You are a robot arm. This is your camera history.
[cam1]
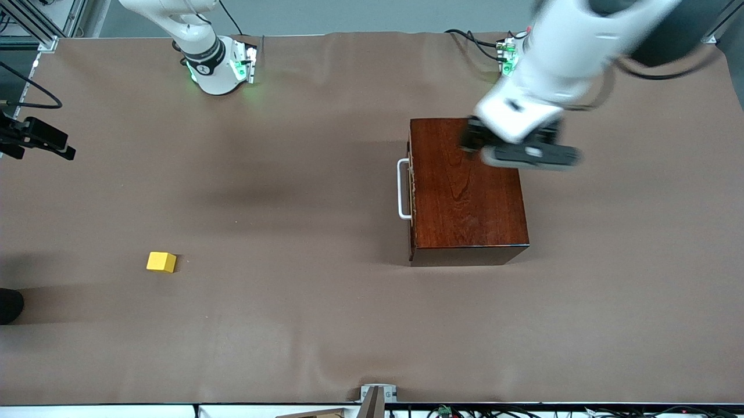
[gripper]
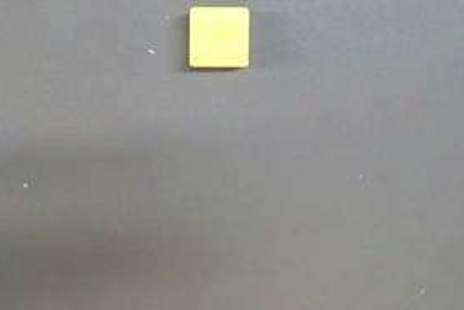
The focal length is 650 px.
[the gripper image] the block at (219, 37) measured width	0.051 meters
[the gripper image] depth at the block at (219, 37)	0.540 meters
